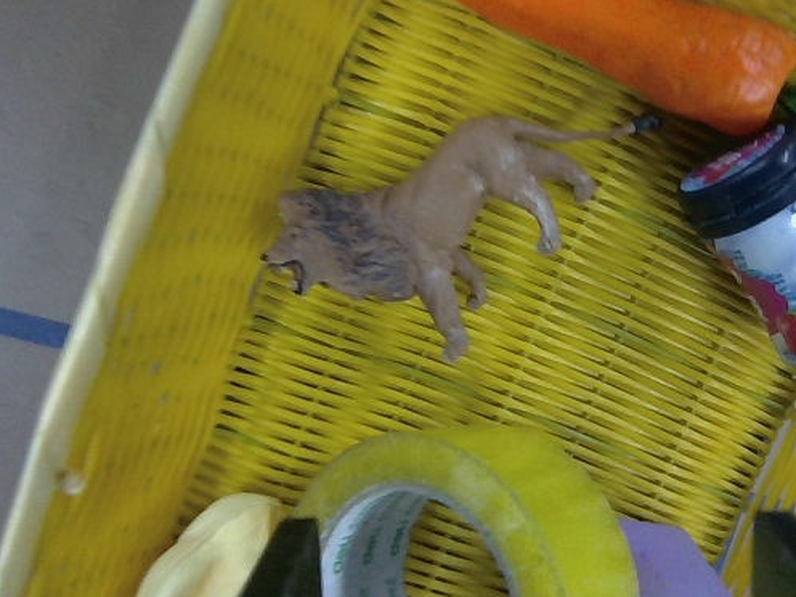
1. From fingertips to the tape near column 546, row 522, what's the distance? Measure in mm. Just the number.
46
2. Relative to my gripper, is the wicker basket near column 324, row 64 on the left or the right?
left
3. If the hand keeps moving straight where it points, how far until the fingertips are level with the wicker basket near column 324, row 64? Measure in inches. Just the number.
4.3
